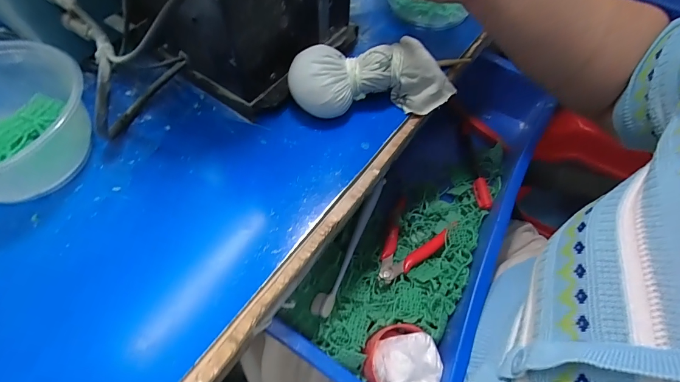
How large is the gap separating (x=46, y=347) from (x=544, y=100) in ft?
1.884

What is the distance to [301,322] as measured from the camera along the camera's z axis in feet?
1.161

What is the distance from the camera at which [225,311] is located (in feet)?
1.164

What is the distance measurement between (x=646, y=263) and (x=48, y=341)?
1.323 feet

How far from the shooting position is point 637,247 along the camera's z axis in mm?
192

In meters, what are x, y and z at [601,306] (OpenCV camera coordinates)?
(0.138, 0.061, 0.186)

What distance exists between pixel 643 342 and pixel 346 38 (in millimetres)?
328

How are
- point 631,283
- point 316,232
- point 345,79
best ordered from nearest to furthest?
1. point 631,283
2. point 316,232
3. point 345,79

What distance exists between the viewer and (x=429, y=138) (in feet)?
1.619

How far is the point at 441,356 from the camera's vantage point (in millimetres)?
330

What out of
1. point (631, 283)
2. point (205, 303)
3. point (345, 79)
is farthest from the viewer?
point (205, 303)

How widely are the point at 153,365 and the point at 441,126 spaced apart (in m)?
0.435

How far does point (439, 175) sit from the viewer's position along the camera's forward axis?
46.0cm

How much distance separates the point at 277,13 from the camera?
0.273 m

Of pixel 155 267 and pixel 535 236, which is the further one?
pixel 535 236

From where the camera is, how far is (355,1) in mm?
417

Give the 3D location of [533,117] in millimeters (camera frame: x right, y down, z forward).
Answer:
(265, -101, 486)

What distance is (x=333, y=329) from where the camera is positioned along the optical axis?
1.132 ft

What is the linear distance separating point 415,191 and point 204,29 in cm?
29.2

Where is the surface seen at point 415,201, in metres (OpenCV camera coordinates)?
(0.093, 0.012, 0.438)

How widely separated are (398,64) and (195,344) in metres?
0.317

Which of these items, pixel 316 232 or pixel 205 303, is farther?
pixel 205 303

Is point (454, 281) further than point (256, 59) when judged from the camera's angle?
Yes
